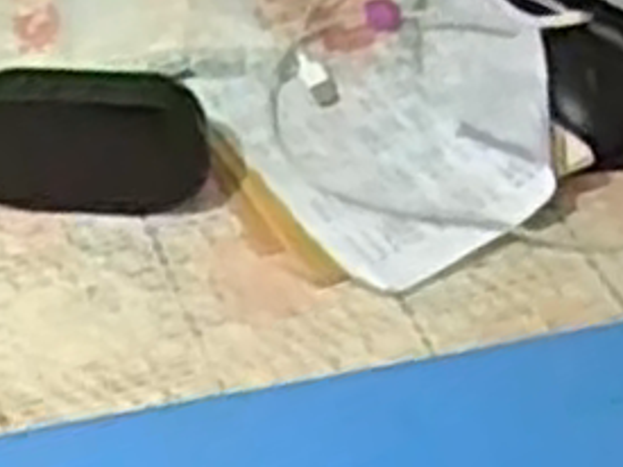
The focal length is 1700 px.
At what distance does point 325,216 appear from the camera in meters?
0.930

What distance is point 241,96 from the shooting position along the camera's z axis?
100.8 centimetres

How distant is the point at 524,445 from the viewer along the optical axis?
2.585ft

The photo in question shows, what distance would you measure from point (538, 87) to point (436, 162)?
78 millimetres

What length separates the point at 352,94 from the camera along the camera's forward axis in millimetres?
1011

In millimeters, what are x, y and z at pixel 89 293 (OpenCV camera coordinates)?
(-118, 32, 901)

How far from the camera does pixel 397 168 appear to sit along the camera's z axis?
37.72 inches

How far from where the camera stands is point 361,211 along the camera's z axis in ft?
3.061

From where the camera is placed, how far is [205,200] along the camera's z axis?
0.941 m

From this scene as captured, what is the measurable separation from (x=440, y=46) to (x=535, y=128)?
0.347 feet

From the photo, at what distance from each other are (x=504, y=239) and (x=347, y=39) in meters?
0.187

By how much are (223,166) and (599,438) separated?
0.937ft

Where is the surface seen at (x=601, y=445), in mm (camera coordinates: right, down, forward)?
(134, 98, 780)

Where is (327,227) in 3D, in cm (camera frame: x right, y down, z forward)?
(0.9, -0.3, 92.4)

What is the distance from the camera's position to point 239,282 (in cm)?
90.3

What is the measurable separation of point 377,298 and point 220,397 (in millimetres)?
106

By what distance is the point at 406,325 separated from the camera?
34.70 inches

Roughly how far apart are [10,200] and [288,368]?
0.655 feet
